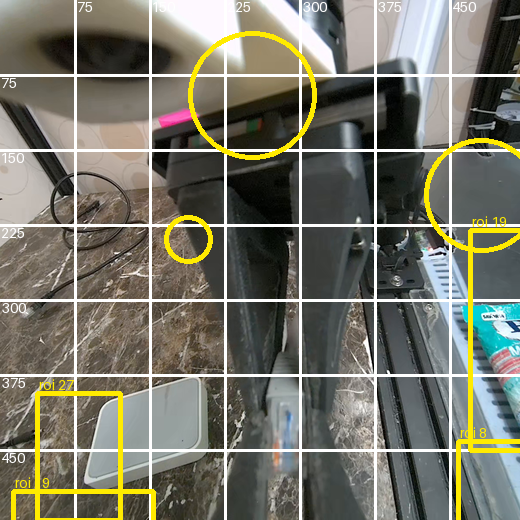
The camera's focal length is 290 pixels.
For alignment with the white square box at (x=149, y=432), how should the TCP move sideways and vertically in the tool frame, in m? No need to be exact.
Left by 0.12 metres, down by 0.17 metres.
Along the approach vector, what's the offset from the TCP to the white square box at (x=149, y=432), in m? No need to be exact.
0.12 metres.
